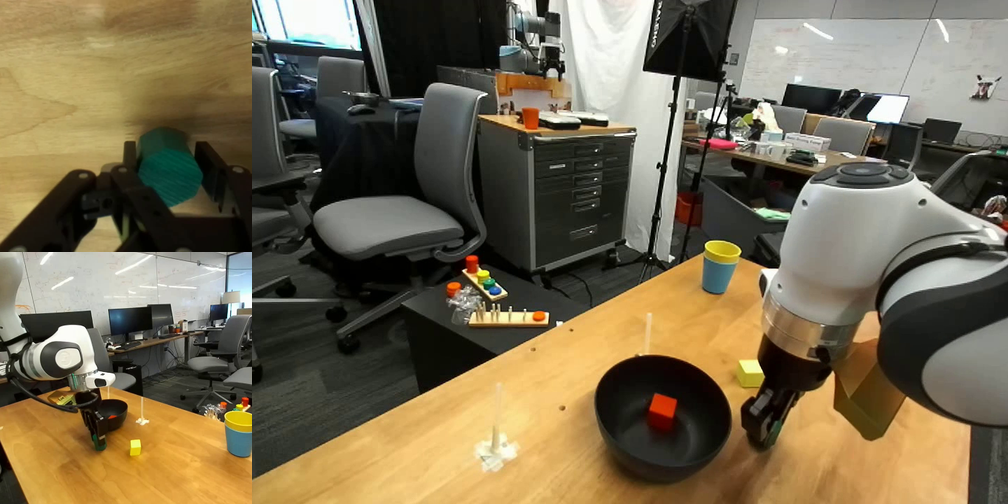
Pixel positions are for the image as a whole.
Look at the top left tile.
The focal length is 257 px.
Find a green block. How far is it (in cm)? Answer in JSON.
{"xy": [170, 176], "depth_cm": 14.5}
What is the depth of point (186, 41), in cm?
16.3
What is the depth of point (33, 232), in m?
0.084
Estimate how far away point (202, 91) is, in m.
0.173
